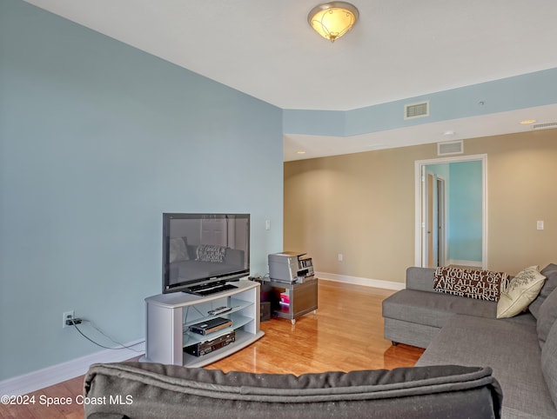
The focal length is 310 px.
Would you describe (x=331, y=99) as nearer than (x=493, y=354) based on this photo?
No

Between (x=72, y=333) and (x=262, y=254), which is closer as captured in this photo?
(x=72, y=333)

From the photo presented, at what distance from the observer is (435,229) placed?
615cm

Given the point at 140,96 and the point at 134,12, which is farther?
the point at 140,96

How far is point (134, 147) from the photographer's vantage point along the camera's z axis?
2.67 m

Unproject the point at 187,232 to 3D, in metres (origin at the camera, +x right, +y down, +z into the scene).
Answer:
(-0.77, 0.20, 2.66)

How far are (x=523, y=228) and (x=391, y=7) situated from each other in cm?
367

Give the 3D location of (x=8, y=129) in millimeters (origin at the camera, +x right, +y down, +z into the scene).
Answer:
(-1755, -517, 2031)

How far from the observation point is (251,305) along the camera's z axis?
10.3ft

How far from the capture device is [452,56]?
2.76 metres

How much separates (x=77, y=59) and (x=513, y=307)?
148 inches

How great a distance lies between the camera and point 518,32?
238cm

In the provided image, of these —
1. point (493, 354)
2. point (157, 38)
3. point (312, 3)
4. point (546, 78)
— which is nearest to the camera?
point (493, 354)

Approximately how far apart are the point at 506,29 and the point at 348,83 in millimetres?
1385

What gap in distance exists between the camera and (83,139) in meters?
2.37

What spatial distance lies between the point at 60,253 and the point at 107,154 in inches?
32.4

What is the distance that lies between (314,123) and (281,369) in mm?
3011

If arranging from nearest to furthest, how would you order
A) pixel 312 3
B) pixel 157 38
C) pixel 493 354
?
1. pixel 493 354
2. pixel 312 3
3. pixel 157 38

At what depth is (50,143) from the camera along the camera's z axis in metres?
2.21

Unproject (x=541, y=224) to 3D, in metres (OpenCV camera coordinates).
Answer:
(3.44, 0.20, 4.09)

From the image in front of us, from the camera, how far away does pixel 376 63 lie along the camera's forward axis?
2.88 metres

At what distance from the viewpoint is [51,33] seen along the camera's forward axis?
7.29 feet

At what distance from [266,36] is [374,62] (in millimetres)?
1049
